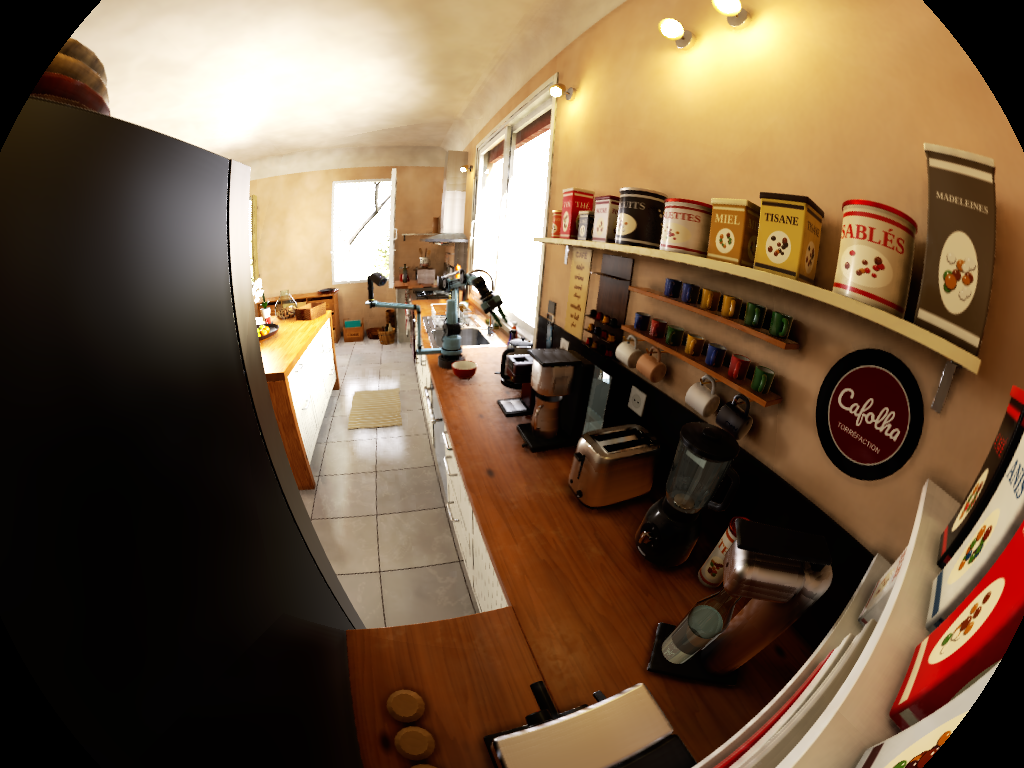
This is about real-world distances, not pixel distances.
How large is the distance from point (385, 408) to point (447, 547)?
5.883 ft

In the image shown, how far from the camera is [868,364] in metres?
0.401

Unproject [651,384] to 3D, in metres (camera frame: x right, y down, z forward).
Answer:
(0.475, 0.002, 1.088)

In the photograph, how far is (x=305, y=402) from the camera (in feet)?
7.049

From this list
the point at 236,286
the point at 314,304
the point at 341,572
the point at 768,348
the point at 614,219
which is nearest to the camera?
the point at 236,286

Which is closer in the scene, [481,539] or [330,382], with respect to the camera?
[481,539]

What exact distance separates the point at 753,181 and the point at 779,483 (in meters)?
0.750

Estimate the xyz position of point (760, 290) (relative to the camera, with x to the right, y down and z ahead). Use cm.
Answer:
(60.8, -22.9, 65.2)

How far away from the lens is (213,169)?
209mm

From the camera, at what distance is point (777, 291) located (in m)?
0.605

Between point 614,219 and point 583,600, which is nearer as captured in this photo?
point 583,600

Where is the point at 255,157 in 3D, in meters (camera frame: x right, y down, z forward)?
(-3.901, -3.445, 3.270)

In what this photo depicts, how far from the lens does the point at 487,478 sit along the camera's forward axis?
1.058 meters

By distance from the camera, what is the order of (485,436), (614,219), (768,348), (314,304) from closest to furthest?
(768,348) → (614,219) → (485,436) → (314,304)

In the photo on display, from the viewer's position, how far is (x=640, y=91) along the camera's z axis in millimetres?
853

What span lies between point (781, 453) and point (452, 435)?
3.575 feet

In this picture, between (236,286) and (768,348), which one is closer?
(236,286)

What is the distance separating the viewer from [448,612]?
54.68 inches

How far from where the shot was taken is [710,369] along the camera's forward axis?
750mm

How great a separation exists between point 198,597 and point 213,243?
1.167 feet

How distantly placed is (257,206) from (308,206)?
0.936 metres

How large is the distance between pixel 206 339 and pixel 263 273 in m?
5.831

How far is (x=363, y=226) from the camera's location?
25.030 ft
